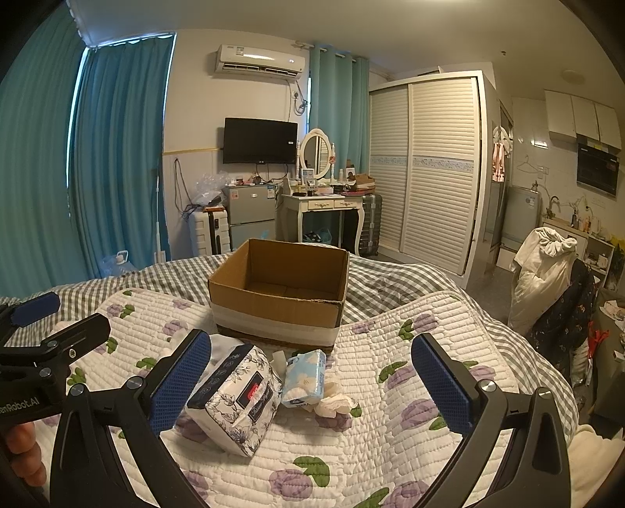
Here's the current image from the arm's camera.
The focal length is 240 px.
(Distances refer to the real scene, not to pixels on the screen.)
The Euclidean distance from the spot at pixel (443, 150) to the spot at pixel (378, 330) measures 2.12m.
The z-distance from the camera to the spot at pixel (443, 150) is 1.81m.
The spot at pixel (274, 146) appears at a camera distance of 2.07m.
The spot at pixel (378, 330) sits 0.41m from the camera.
